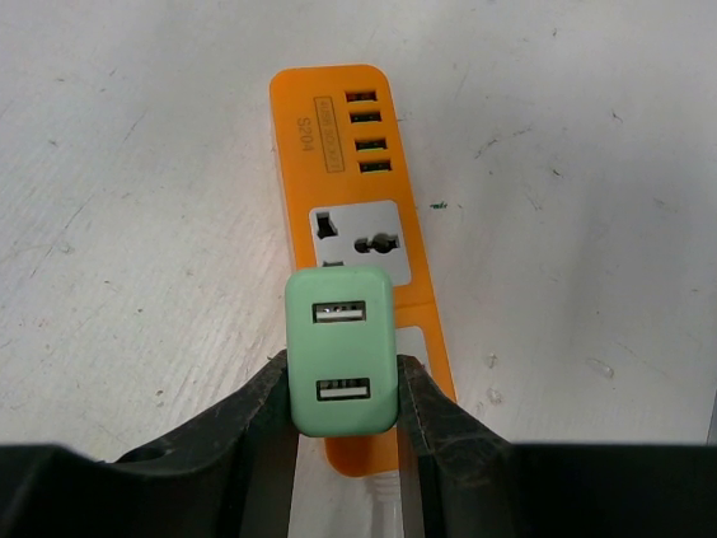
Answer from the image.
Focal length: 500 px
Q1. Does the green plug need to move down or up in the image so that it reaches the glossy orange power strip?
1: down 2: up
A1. 2

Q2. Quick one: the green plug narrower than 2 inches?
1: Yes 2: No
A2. 1

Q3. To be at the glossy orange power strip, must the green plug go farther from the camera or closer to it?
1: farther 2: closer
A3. 1

